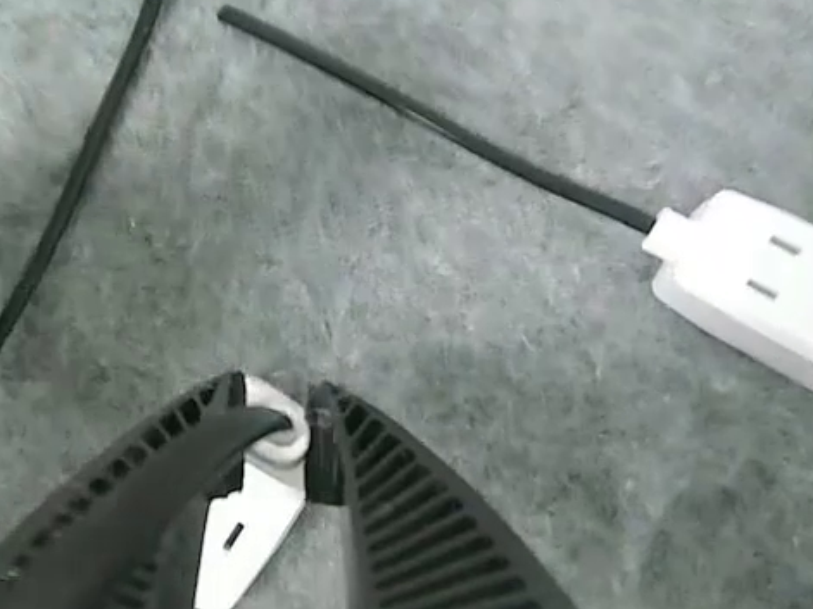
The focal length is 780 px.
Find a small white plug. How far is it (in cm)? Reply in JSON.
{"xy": [772, 285], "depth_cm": 18.5}
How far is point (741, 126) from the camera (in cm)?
21.2
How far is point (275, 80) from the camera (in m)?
0.23
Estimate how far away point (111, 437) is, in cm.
21.2
